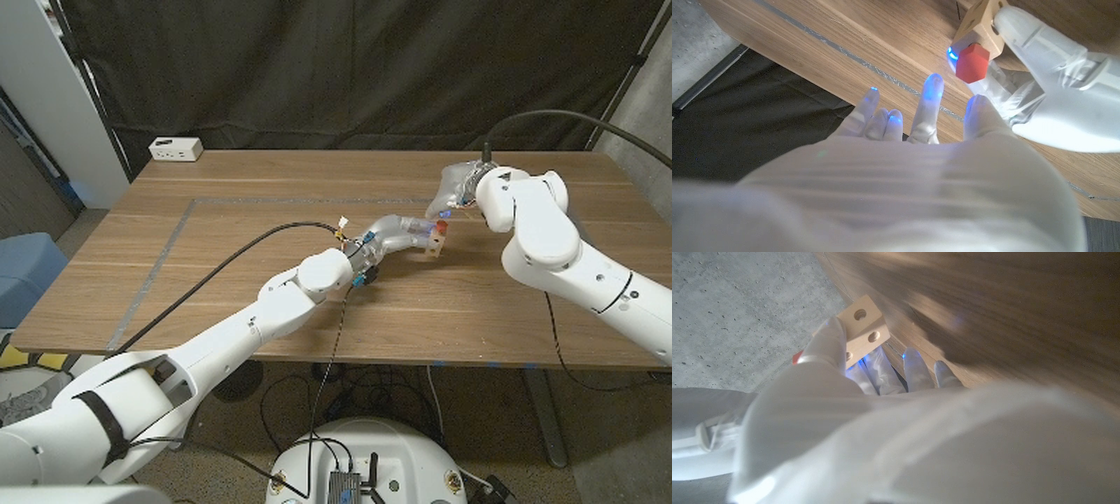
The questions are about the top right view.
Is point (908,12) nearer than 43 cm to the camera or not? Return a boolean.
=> true
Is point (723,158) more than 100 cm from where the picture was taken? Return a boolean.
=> false
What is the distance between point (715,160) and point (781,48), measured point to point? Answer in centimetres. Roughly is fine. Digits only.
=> 37
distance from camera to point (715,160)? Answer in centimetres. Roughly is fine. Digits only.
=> 46
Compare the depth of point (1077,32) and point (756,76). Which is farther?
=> point (756,76)
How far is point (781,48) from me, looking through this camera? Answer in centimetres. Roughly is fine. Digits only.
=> 44
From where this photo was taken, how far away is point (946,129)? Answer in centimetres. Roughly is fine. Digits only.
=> 47
